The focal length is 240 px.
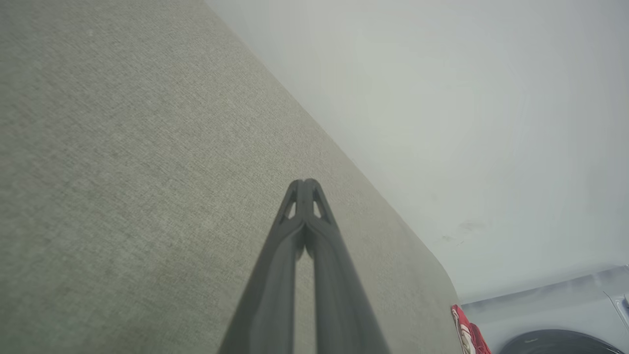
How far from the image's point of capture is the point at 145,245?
0.144 meters

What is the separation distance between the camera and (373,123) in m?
0.635

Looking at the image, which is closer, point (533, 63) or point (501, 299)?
point (533, 63)

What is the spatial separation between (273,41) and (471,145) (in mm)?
571

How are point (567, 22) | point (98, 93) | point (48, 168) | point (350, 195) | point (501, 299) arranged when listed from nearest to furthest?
point (48, 168) → point (98, 93) → point (350, 195) → point (567, 22) → point (501, 299)

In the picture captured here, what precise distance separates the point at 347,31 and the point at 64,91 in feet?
1.657

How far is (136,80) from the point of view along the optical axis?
18.9 cm

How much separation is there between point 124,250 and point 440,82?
2.081 ft

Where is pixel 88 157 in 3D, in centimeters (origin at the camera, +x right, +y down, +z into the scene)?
(-13.8, -0.7, 14.1)

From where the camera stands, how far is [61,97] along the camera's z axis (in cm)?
14.3

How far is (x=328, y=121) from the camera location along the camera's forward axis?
0.648 metres

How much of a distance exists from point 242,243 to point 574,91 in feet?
2.533

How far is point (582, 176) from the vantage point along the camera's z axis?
0.643 m

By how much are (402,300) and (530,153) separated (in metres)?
0.587

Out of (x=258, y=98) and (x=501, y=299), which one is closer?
(x=258, y=98)

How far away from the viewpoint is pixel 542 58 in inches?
19.50

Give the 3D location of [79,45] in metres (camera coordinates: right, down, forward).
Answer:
(-0.174, -0.091, 0.167)

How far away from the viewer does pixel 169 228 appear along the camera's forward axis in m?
0.159

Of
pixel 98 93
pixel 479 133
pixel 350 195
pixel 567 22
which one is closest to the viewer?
pixel 98 93

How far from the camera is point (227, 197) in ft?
0.665

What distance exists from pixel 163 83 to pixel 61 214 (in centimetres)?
13.3

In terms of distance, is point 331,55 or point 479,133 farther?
point 479,133

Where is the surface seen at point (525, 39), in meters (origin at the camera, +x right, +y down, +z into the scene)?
(0.441, -0.272, 0.481)
